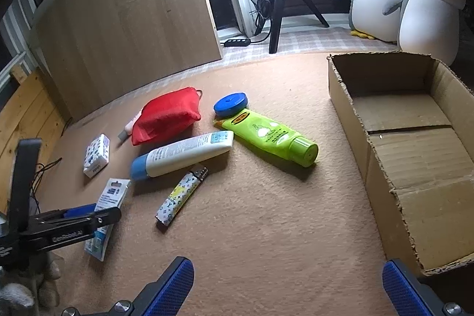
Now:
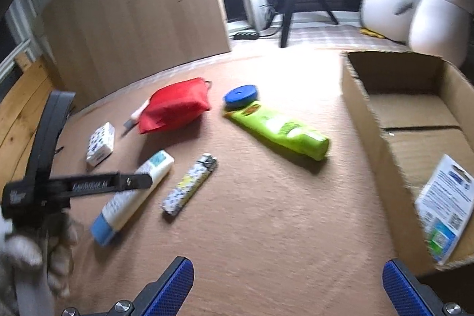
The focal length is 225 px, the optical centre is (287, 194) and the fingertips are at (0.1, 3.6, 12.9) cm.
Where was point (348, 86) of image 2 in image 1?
[335, 90]
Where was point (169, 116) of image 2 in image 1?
[161, 127]
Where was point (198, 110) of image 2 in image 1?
[188, 120]
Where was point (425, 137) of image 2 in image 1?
[416, 137]
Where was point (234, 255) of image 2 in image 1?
[225, 263]
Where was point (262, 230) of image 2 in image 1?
[252, 237]
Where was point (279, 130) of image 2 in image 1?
[267, 137]
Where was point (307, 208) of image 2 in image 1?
[296, 215]
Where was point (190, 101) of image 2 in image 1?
[180, 112]
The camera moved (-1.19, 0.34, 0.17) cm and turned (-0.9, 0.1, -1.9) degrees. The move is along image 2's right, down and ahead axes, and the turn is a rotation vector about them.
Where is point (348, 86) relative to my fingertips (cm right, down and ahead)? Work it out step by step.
Match in image 1: (335, 90)
Lens distortion: too large to triangulate
Estimated depth ≈ 24.0 cm
Right of the camera ≈ 7.3 cm
Down from the camera ≈ -12.8 cm
Offset = (right, down, depth) - fingertips = (7.3, -12.8, 24.0) - (0.1, 3.6, 12.9) = (7.2, -16.4, 11.1) cm
Between the fingers? no
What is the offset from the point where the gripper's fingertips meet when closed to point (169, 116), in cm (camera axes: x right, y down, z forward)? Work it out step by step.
Match in image 1: (161, 127)
Lens distortion: too large to triangulate
Estimated depth ≈ 25.6 cm
Right of the camera ≈ -15.5 cm
Down from the camera ≈ -10.3 cm
Offset = (right, down, depth) - fingertips = (-15.5, -10.3, 25.6) - (0.1, 3.6, 12.9) = (-15.6, -13.9, 12.7) cm
Between the fingers? no
